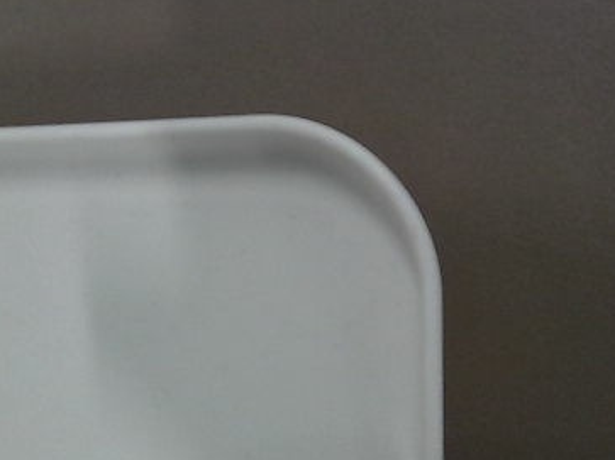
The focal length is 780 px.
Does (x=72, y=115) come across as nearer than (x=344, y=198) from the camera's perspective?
No

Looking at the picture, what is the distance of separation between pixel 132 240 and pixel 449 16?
0.10 m

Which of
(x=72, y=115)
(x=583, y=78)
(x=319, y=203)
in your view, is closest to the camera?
(x=583, y=78)

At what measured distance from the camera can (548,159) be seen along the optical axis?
0.17 meters

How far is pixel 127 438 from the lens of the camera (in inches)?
7.76

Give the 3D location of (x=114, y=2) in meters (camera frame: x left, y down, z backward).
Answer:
(0.050, -0.059, -0.208)

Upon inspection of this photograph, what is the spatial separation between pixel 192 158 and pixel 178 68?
2.5 cm

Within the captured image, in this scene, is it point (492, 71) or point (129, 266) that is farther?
point (129, 266)

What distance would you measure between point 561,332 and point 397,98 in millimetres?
65

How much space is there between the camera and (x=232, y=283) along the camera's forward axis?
0.19m

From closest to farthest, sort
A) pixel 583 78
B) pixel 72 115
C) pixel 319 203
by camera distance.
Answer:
1. pixel 583 78
2. pixel 319 203
3. pixel 72 115

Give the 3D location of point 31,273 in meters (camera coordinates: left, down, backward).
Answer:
(0.071, 0.011, -0.208)

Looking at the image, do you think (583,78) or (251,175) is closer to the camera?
(583,78)

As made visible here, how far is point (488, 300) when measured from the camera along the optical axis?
17.5 centimetres

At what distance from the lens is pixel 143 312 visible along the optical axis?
19.8 centimetres

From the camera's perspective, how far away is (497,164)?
0.567ft

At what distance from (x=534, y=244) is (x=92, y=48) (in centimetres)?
12.5

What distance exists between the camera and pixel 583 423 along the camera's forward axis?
170 mm

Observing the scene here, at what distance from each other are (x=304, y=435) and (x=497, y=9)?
107mm

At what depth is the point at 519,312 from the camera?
0.568ft

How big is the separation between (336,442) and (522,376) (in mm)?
45

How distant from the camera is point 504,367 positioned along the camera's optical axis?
17.5cm

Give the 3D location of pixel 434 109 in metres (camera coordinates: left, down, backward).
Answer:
(-0.029, -0.028, -0.177)
